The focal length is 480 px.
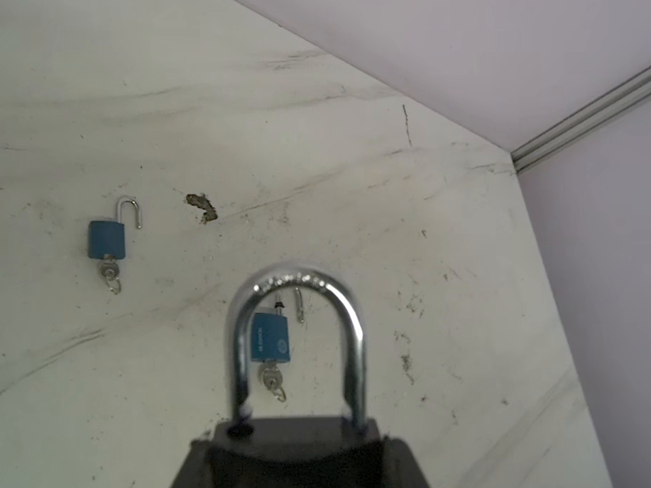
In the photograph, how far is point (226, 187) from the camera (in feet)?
1.438

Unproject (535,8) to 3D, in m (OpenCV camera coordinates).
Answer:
(0.276, -0.293, 0.623)

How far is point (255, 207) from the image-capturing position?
1.482 feet

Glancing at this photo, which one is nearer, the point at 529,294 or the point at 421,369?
the point at 421,369

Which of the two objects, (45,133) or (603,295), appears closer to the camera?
(45,133)

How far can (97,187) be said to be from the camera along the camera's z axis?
361 millimetres

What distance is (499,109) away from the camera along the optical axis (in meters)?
0.795

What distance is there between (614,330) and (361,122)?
0.482 metres

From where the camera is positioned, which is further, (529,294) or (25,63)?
(529,294)

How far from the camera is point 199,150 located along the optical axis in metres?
0.435

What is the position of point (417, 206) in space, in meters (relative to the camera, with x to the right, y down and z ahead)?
(0.116, -0.048, 0.622)

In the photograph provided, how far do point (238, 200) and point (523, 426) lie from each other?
41.3 cm

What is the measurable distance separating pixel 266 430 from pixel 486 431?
0.504 meters

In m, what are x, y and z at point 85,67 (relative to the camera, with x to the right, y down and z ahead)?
(-0.206, -0.143, 0.390)

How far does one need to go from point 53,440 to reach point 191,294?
129 mm

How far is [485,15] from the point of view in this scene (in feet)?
2.058

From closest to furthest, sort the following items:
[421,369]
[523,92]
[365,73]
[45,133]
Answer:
[45,133], [421,369], [365,73], [523,92]

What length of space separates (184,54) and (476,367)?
17.85 inches

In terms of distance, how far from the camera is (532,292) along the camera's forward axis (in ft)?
2.359

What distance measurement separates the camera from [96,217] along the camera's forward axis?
0.352m

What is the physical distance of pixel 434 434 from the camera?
490 millimetres

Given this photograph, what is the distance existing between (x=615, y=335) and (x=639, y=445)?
136 millimetres

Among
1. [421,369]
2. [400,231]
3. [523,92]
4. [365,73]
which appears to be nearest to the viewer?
[421,369]
